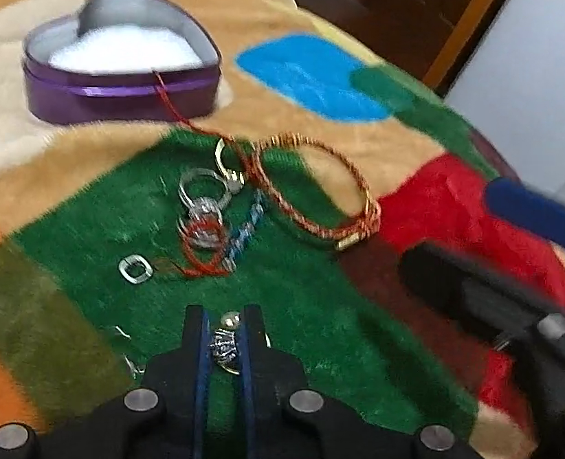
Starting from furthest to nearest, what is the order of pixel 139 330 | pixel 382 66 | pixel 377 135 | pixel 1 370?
pixel 382 66, pixel 377 135, pixel 139 330, pixel 1 370

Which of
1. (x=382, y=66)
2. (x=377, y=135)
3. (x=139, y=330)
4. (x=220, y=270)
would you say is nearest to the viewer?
(x=139, y=330)

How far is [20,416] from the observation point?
0.291 ft

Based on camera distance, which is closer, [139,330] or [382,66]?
[139,330]

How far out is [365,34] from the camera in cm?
174.2

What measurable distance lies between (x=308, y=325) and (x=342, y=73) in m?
0.197

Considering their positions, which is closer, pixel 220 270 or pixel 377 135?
pixel 220 270

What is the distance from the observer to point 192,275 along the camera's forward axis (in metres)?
0.150

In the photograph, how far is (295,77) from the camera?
259mm

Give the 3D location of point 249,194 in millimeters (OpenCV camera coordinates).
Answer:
(-14, -15, 183)

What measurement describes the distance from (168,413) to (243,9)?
11.84 inches

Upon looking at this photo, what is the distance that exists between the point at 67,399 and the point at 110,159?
10.4cm

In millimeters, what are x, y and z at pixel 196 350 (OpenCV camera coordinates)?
(-20, 29, 97)

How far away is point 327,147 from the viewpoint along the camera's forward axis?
0.667ft

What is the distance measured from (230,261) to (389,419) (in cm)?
8.3

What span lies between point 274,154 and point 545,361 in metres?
0.143

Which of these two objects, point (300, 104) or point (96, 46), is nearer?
point (96, 46)

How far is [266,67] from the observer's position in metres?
0.259

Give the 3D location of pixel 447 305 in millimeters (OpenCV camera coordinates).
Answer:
(47, 21, 111)

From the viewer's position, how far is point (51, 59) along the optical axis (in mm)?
185

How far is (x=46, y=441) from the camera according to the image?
0.211 feet

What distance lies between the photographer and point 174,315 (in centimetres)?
13.8
